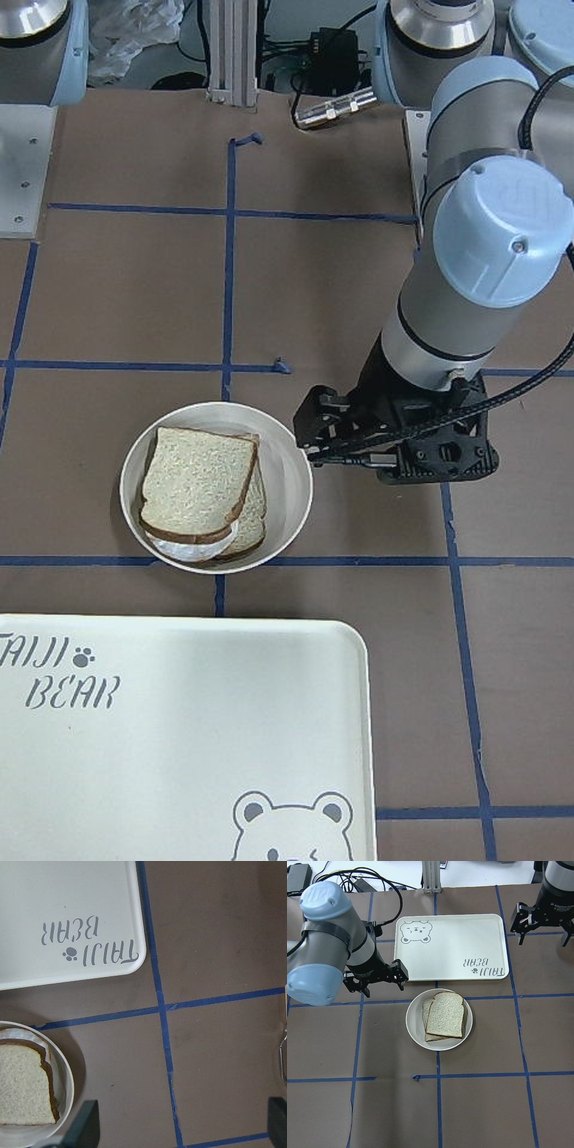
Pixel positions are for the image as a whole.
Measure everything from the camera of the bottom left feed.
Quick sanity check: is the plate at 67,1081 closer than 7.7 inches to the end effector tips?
No
